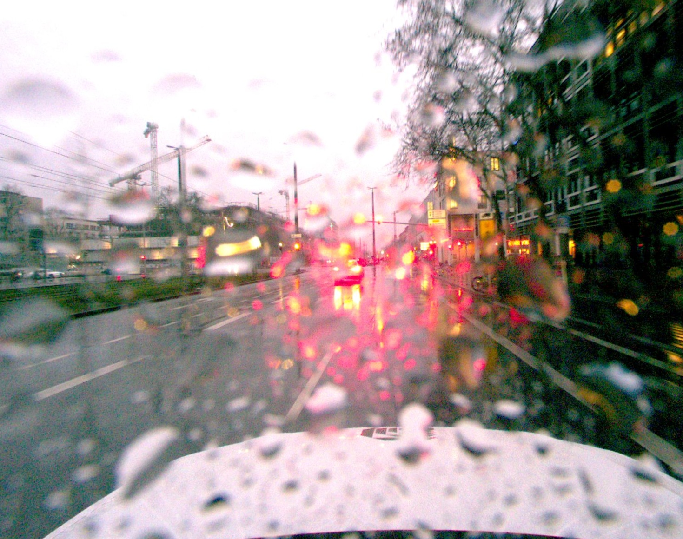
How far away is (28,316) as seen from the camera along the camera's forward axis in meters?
13.2

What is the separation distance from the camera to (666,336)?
7.87 metres

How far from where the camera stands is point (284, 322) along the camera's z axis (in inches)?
2033

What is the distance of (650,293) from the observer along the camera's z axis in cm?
1320

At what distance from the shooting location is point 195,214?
86.3 feet

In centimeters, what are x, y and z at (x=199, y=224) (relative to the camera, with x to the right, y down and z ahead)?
(-789, -252, 2647)

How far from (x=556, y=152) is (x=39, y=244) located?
196 feet

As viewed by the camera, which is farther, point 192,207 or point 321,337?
point 192,207

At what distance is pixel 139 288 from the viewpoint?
2596 centimetres

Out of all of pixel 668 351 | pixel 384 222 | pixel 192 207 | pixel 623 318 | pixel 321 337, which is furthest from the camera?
pixel 384 222

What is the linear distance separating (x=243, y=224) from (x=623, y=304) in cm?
2901

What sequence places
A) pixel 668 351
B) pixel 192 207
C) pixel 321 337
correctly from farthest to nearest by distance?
pixel 192 207 > pixel 321 337 > pixel 668 351

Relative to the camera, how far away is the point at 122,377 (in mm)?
6606

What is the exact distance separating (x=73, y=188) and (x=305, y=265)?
1416 inches

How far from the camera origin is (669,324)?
29.7 feet

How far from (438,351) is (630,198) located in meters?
30.5

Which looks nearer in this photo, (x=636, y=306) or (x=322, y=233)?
(x=636, y=306)

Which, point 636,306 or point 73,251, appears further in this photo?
point 73,251

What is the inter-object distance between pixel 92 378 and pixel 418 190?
4634 cm

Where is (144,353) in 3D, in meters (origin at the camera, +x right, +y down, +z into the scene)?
(-3.25, 1.38, 8.00)

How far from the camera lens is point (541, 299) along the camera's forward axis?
15.8 m

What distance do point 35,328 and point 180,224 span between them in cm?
1046

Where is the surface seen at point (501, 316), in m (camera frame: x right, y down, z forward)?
(7.00, 2.04, 19.04)
